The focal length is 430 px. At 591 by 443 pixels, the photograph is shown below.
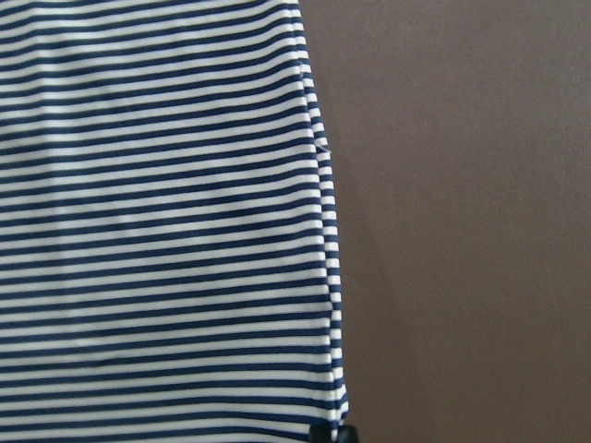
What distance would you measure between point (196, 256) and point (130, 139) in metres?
0.061

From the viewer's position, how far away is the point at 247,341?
17.0cm

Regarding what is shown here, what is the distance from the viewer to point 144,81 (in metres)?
0.194

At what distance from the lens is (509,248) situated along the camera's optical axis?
177 millimetres

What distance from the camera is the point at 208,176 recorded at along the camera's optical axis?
184 mm

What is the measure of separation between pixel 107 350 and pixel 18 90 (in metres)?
0.126

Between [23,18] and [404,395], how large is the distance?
0.789ft

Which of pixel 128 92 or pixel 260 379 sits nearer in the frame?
pixel 260 379

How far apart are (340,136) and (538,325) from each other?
0.372ft

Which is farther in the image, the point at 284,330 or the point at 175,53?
the point at 175,53

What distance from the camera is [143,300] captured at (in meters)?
0.181

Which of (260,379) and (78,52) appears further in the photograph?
(78,52)

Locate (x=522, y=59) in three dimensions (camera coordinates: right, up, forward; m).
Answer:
(0.096, 0.068, 0.181)

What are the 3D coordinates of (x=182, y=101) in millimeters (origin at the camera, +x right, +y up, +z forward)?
(-51, 53, 190)

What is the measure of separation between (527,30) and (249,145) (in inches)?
5.06

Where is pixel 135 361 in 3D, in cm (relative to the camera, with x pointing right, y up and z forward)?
(-6.7, -5.9, 17.7)

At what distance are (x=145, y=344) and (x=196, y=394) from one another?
0.030 m

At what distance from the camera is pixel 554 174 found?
17.8 centimetres

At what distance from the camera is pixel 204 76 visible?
18.9cm

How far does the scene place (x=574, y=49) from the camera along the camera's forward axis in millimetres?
180

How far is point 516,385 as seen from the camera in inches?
6.84
